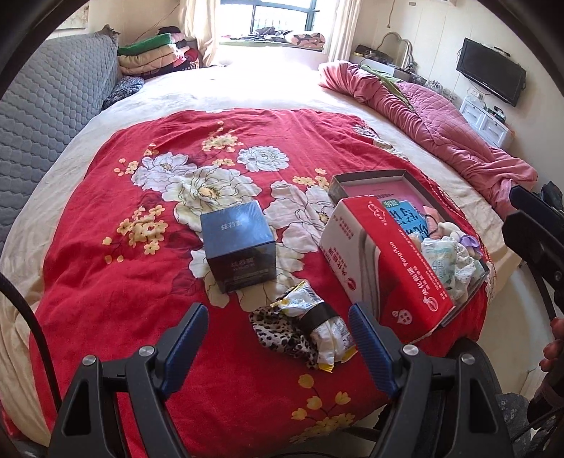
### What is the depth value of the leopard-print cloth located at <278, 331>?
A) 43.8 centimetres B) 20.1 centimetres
B

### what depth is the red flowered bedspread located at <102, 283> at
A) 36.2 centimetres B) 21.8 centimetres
B

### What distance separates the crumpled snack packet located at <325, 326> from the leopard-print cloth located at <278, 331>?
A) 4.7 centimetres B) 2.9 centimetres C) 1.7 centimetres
A

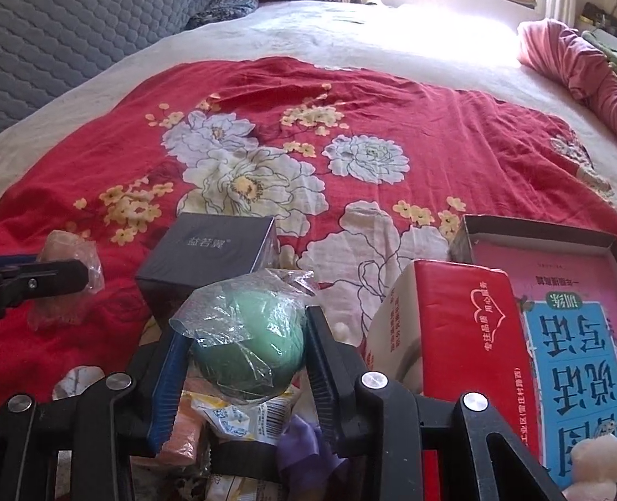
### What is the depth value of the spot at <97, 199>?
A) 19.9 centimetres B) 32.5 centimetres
B

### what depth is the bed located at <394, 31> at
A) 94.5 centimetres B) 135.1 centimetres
A

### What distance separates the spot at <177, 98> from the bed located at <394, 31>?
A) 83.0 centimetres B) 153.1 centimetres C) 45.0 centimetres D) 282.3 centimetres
A

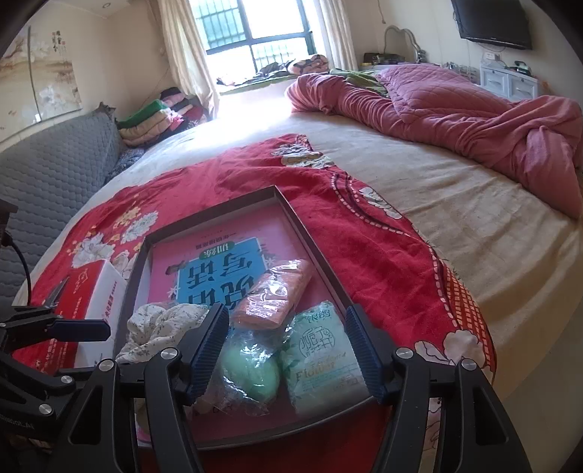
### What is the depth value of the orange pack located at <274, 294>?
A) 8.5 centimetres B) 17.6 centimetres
B

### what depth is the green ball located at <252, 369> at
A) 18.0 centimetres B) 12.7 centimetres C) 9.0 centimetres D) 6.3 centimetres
B

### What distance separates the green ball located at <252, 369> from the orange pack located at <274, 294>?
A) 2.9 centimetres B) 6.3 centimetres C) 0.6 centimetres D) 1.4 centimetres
B

